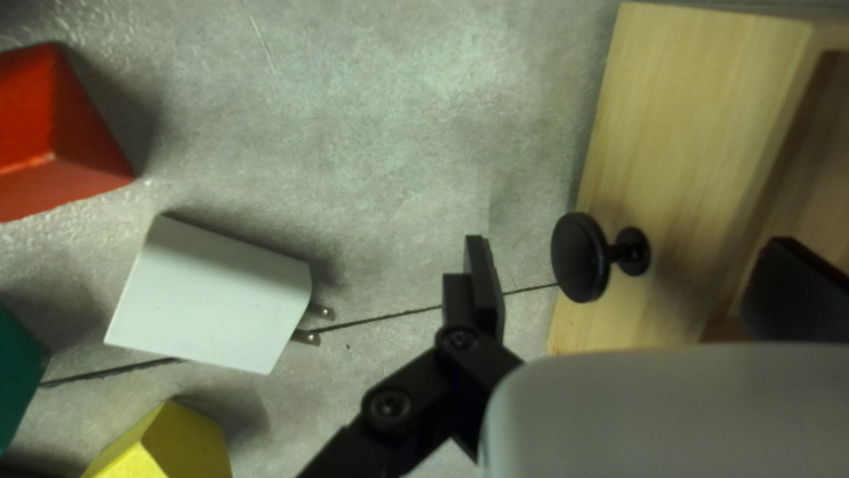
**Question:** How far away from the viewer does the white plug adapter sit? Use inches.
**Answer:** Its depth is about 5.8 in.

**Question:** Is the breadth of the white plug adapter smaller than 1.4 in? True or false?
**Answer:** false

**Question:** How far off is the round black knob from whoever took this picture? Use inches.
**Answer:** It's 6.4 in away.

